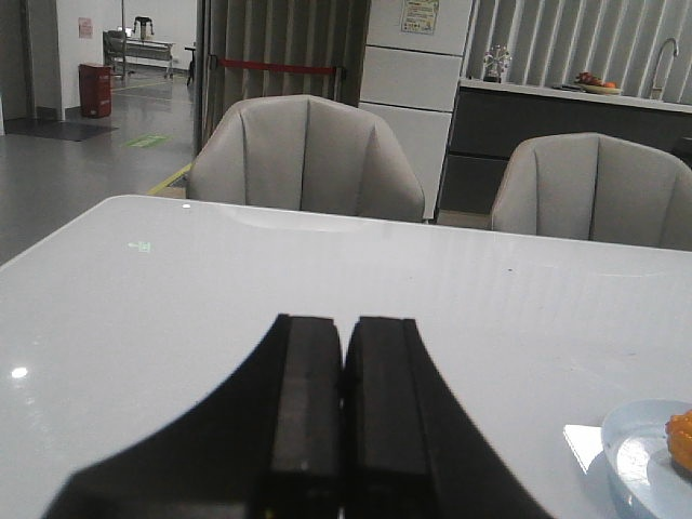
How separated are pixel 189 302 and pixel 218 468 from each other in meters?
0.516

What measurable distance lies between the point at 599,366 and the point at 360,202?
69.1cm

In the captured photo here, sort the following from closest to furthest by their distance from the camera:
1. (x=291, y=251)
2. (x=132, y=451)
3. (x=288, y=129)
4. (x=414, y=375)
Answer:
(x=132, y=451), (x=414, y=375), (x=291, y=251), (x=288, y=129)

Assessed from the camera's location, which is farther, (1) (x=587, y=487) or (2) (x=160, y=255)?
(2) (x=160, y=255)

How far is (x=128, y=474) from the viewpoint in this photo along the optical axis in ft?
0.207

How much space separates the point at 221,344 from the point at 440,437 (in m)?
0.436

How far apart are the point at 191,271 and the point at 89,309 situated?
132 millimetres

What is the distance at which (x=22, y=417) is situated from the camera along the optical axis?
0.372 m

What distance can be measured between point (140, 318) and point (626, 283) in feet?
2.116

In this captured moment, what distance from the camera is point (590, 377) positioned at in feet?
1.665

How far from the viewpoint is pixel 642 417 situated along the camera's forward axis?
1.463 ft

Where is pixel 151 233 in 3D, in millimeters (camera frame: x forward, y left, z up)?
(738, 270, 4)

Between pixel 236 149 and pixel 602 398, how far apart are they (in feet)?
2.749

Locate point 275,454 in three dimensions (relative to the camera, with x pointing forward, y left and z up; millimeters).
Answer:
(72, 10, -30)

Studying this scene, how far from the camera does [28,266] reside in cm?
59.5

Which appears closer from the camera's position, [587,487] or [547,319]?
[587,487]

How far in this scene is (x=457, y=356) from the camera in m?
0.516

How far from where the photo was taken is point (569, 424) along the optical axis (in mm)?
436

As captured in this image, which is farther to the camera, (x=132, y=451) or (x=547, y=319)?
(x=547, y=319)

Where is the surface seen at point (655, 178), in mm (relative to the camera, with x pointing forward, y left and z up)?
(1086, -627, 115)

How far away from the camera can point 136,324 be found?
1.657 feet

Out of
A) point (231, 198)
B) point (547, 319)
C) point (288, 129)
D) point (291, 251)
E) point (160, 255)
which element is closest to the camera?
point (547, 319)

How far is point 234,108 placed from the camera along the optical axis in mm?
1151
